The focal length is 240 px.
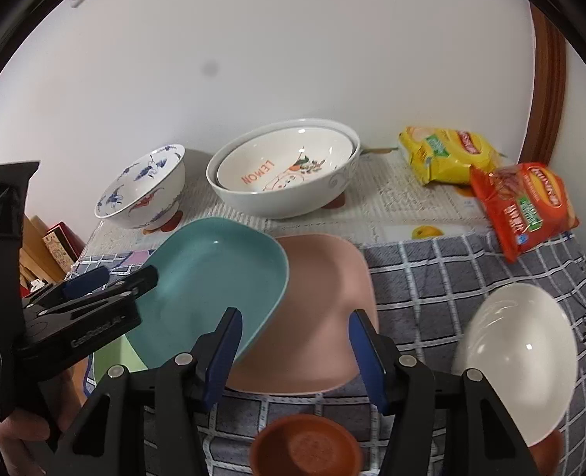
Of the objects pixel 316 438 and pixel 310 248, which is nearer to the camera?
pixel 316 438

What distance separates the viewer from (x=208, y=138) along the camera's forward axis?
378 mm

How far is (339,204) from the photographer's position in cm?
29.6

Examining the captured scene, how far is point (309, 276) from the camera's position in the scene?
0.733 feet

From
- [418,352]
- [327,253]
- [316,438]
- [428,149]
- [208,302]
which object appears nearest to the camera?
[316,438]

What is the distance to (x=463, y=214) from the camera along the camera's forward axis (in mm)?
246

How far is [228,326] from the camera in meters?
0.094

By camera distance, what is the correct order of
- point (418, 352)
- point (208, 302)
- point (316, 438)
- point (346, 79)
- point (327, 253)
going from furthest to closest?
1. point (346, 79)
2. point (327, 253)
3. point (208, 302)
4. point (418, 352)
5. point (316, 438)

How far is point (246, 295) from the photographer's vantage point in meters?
0.187

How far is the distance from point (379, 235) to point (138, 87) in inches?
17.39

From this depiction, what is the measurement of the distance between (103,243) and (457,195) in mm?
600

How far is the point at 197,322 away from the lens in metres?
0.180

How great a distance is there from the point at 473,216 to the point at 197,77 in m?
0.444

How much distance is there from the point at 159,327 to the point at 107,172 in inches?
17.20

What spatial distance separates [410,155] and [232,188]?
25.5 cm

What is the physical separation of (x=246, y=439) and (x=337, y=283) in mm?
159

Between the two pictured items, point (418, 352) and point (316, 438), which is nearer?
point (316, 438)

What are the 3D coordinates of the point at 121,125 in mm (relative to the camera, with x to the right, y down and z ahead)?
(-326, -221, 333)

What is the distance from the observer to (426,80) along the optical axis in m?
0.285

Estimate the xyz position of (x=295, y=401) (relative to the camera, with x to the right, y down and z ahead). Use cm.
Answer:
(0.1, 12.5, 15.2)

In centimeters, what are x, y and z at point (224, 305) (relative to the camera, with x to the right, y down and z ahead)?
(-5.7, 5.5, 18.6)

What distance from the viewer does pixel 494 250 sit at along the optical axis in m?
0.193

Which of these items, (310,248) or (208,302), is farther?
(310,248)
